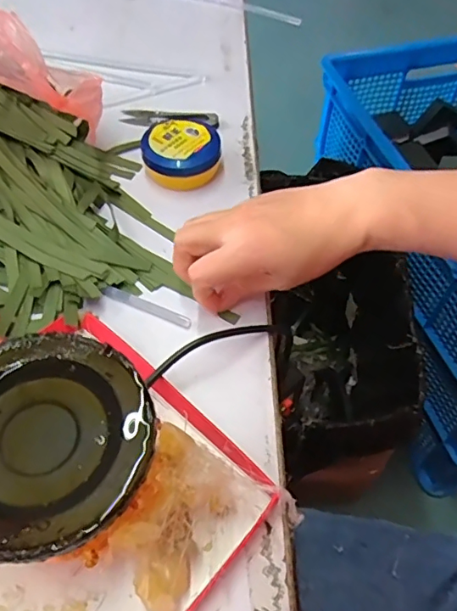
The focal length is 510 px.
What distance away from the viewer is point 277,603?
28.2 cm

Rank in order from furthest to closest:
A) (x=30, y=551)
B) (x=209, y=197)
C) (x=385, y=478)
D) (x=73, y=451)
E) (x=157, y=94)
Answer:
1. (x=385, y=478)
2. (x=157, y=94)
3. (x=209, y=197)
4. (x=73, y=451)
5. (x=30, y=551)

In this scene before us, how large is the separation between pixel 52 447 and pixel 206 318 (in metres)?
0.17

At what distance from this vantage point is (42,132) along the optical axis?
49.9 centimetres

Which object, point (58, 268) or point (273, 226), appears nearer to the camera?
point (273, 226)

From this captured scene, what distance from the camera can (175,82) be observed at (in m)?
0.59

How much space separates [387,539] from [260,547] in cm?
16.8

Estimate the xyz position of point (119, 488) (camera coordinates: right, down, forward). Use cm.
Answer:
(-5.2, 8.8, 24.2)

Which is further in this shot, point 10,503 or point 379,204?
point 379,204

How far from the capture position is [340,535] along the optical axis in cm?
41.2

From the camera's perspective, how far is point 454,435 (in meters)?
0.90

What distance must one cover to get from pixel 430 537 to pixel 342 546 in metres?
0.08

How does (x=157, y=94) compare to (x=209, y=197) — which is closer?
(x=209, y=197)

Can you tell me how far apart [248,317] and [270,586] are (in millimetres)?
189

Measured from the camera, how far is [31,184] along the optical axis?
0.45 m

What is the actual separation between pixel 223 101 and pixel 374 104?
707 mm

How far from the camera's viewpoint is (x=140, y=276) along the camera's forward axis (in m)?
0.42

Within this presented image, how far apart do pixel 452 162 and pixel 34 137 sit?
0.90 metres

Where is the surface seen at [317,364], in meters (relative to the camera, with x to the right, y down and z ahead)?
(0.188, 0.124, 1.063)

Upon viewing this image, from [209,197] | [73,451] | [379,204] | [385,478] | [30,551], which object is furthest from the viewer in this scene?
[385,478]

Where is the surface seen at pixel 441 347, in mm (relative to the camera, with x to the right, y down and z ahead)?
(368, 73, 870)

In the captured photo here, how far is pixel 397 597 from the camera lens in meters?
0.37

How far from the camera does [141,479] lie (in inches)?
9.75
